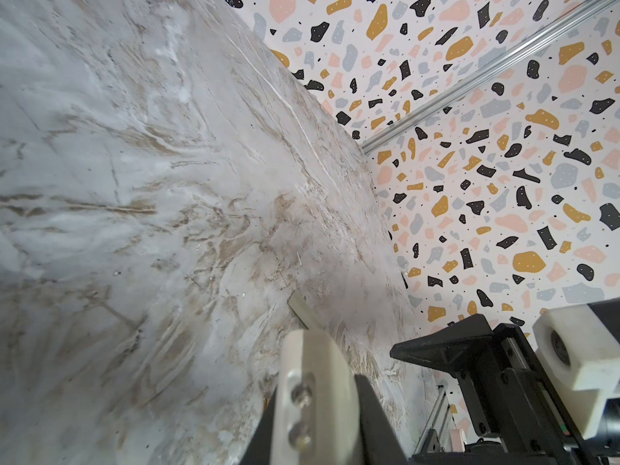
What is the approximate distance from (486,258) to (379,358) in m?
0.47

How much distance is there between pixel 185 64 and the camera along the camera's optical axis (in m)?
0.30

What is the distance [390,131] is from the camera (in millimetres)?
857

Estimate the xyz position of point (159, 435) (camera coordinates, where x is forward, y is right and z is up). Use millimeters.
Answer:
(159, -92, -116)

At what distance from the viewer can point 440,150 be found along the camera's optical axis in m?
0.79

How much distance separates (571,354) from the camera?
12.4 cm

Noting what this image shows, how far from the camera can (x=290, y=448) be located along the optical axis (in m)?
0.06

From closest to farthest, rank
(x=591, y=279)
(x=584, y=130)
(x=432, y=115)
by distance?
(x=591, y=279) < (x=584, y=130) < (x=432, y=115)

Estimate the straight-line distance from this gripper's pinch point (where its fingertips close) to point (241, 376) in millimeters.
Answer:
151

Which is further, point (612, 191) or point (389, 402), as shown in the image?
point (612, 191)

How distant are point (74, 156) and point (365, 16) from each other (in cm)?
57.9

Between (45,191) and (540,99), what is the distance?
962 millimetres

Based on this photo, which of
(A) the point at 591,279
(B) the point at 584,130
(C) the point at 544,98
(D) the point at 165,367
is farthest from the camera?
(C) the point at 544,98

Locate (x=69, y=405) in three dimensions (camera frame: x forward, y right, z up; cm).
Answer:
(13.4, -12.2, -8.2)

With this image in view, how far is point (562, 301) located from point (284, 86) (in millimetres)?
784

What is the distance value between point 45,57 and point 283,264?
0.24m

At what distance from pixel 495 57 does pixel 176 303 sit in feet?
3.05

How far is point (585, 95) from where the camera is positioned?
0.63m

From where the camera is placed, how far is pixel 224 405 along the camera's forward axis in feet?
0.64

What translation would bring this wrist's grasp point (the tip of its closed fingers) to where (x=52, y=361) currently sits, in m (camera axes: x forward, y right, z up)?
(0.044, -0.134, -0.006)

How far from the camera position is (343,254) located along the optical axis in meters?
0.46

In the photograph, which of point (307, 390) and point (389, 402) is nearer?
point (307, 390)

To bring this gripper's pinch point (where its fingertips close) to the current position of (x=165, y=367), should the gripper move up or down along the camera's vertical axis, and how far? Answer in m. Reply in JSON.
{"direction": "down", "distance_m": 0.029}

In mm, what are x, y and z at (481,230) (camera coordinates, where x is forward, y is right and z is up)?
(708, 479, 3)

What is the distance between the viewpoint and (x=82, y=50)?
0.692ft

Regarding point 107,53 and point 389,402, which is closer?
point 107,53

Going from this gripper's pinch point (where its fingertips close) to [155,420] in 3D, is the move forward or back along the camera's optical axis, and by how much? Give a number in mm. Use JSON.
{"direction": "forward", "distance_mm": 68}
